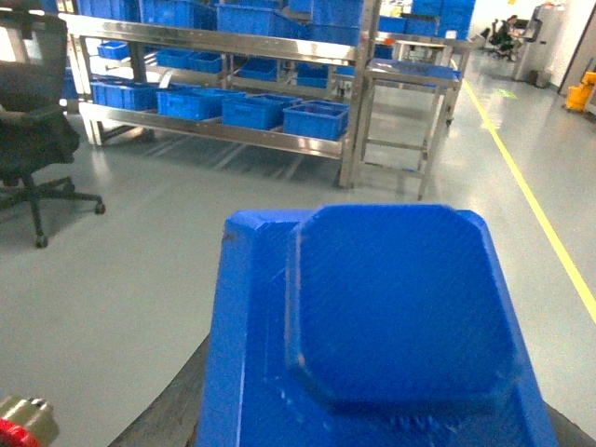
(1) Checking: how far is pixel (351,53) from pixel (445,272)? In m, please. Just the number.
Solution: 2.237
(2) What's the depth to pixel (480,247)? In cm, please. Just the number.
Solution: 6.3
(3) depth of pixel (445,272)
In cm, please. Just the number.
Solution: 6.3
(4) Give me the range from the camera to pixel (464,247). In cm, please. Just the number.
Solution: 6.4
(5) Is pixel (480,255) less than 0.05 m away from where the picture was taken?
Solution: no
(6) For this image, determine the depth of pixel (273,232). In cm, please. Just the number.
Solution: 6.7
